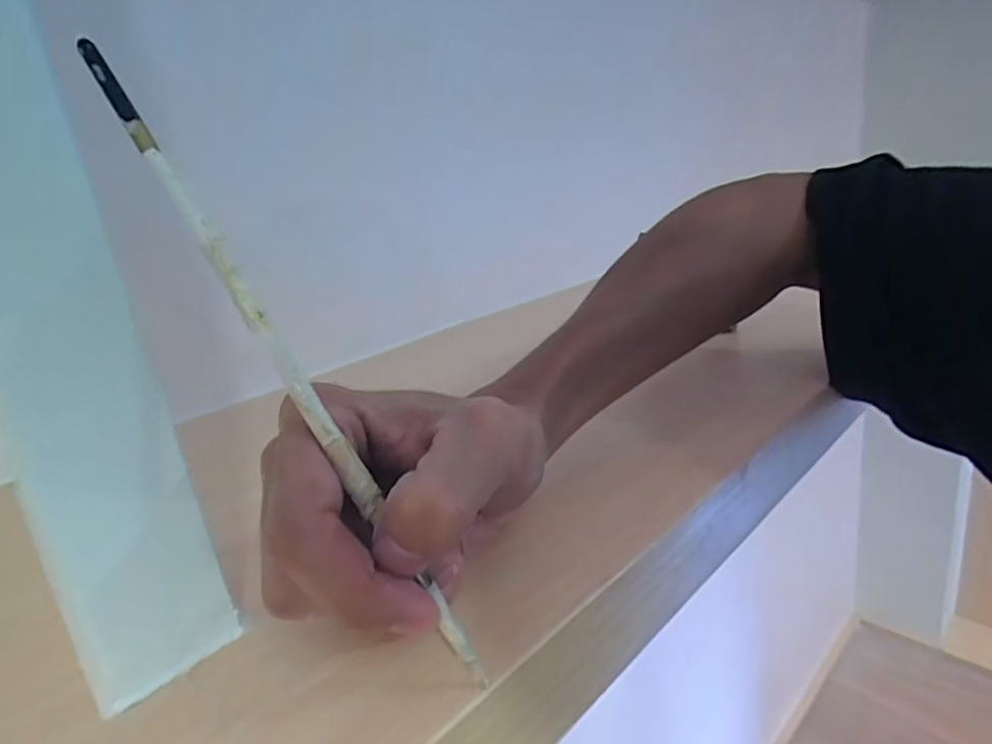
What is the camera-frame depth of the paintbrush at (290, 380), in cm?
15.8
